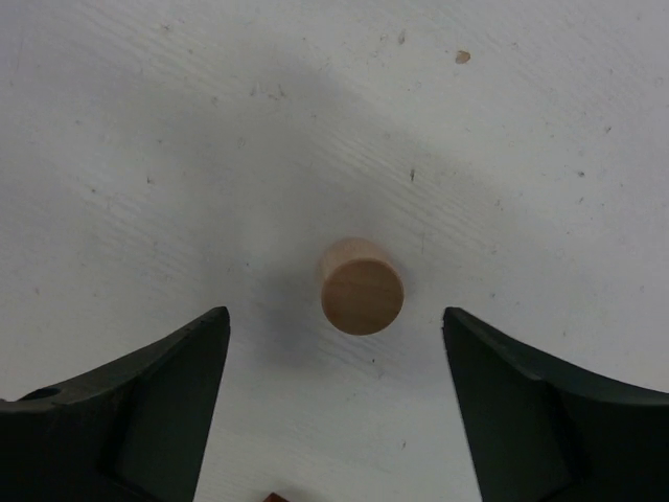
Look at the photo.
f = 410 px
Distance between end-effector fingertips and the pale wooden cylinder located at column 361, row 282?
15 mm
